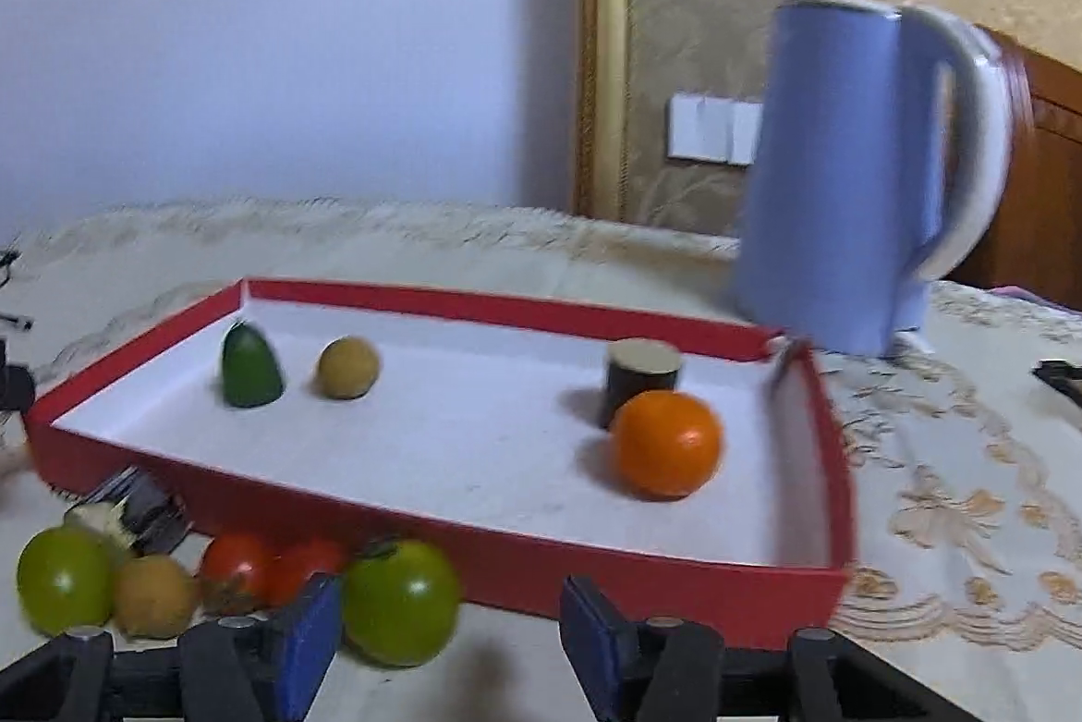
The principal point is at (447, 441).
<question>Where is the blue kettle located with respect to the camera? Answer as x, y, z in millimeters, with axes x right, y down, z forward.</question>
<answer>(251, -150, 349)</answer>
